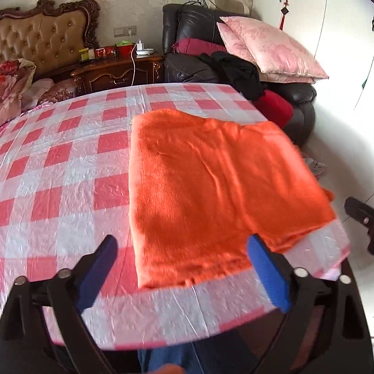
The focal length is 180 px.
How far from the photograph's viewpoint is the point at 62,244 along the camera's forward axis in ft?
0.574

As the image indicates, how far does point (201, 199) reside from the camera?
212 mm

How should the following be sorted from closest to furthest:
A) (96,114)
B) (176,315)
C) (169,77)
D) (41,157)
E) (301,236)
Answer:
1. (176,315)
2. (301,236)
3. (41,157)
4. (96,114)
5. (169,77)

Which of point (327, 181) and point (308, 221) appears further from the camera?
point (327, 181)

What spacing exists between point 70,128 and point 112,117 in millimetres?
102

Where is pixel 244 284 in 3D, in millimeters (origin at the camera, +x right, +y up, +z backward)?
(65, -109, -173)

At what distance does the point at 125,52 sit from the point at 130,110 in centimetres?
94.5

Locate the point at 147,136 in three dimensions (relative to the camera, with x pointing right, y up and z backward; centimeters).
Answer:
(-5.7, 7.3, -24.8)

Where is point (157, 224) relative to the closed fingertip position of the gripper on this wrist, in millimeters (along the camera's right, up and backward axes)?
(-28, -3, -55)

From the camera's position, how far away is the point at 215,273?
168mm

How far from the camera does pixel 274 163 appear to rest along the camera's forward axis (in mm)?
258

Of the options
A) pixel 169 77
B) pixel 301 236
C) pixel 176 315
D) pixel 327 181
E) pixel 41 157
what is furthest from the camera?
pixel 327 181

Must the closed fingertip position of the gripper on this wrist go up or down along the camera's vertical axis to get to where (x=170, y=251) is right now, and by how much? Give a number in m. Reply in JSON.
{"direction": "down", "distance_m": 0.024}

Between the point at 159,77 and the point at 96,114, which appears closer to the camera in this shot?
the point at 96,114

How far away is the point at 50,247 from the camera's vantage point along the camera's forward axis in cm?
16.9

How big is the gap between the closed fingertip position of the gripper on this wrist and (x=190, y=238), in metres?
0.046

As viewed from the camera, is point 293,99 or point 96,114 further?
point 293,99

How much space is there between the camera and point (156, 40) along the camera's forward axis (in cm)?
106.2

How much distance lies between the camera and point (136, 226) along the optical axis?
0.183 meters

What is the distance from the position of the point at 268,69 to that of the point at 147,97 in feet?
2.135

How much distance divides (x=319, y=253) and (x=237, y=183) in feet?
0.555

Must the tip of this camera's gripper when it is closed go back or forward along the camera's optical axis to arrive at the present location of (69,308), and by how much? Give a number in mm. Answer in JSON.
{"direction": "back", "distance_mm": 86}

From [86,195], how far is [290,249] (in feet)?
0.959

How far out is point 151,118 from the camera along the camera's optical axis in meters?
0.260

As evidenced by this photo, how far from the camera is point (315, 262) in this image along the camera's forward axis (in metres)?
0.188

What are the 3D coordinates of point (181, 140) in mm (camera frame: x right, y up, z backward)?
(-8, 68, -258)

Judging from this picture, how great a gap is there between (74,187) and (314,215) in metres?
0.344
